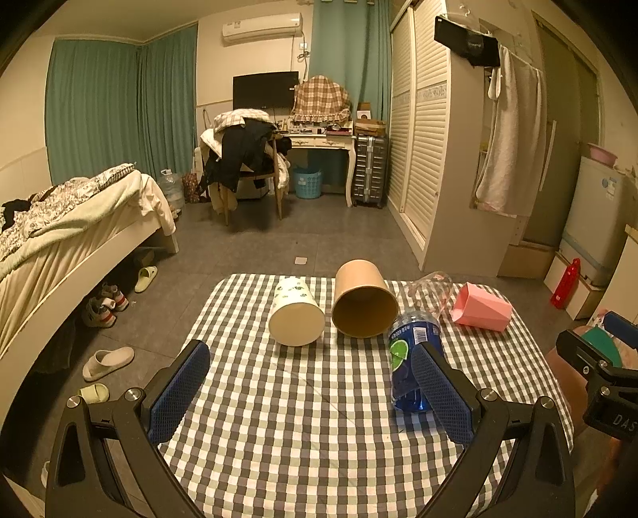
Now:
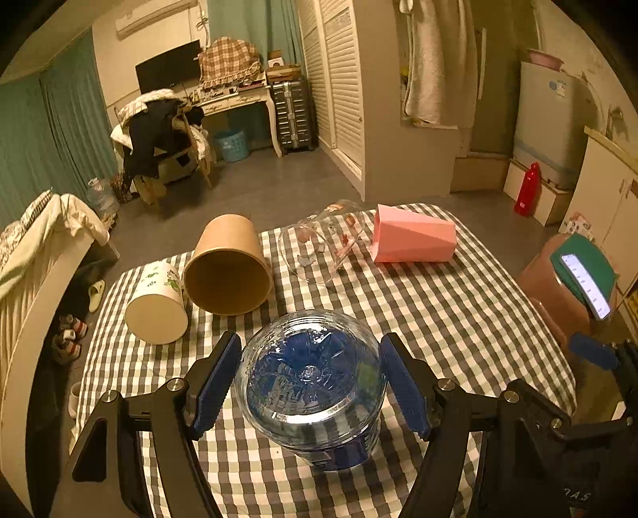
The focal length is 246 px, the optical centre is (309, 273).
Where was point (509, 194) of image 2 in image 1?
[548, 286]
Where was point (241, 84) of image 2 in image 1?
[329, 127]
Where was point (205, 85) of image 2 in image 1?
[296, 117]
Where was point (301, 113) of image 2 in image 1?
[378, 170]
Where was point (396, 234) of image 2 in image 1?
[476, 306]
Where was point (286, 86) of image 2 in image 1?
[370, 141]
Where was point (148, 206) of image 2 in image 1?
[215, 214]
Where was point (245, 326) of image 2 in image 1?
[365, 347]
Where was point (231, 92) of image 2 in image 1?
[319, 132]
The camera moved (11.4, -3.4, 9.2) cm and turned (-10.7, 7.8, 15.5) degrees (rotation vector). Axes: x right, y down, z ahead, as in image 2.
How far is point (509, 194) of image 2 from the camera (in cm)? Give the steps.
In image 1: (548, 286)
Lens distortion: too large to triangulate
Estimated depth ≈ 131.3 cm
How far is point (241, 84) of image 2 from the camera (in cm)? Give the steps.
In image 1: (329, 127)
Lens distortion: too large to triangulate
Estimated depth ≈ 163.8 cm
